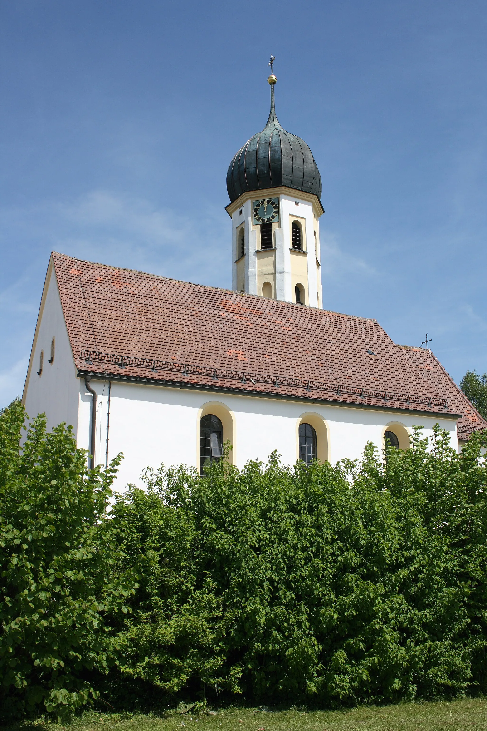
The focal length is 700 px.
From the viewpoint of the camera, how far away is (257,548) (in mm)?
11805

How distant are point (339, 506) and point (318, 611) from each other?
1789 millimetres

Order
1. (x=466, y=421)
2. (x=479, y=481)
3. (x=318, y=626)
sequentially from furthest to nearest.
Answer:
1. (x=466, y=421)
2. (x=479, y=481)
3. (x=318, y=626)

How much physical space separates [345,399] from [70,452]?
11.1 meters

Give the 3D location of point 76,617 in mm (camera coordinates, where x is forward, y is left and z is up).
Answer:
(9039, 2147, -3236)

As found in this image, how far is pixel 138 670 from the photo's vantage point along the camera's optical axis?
1028 cm

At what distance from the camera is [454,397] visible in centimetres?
2503

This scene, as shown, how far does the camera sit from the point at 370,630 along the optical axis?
11.0 m

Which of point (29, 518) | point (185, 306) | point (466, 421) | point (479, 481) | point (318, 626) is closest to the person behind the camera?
point (29, 518)

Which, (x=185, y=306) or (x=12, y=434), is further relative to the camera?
(x=185, y=306)

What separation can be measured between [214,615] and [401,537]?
3368 mm

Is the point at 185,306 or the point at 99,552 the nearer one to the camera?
the point at 99,552

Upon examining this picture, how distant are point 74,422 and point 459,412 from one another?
13.7 meters

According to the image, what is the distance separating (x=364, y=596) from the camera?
1098cm

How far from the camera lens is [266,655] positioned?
11.1 m

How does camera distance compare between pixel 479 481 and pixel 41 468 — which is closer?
pixel 41 468

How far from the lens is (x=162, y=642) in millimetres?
10250

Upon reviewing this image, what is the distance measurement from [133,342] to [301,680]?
935 centimetres

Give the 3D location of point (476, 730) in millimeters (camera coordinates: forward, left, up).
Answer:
(9477, -3146, -4915)

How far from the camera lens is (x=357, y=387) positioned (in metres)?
20.4

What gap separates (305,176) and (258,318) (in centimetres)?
1587

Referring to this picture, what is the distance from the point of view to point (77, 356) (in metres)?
15.9

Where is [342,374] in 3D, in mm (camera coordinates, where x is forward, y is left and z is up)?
(20750, -2916, -277)
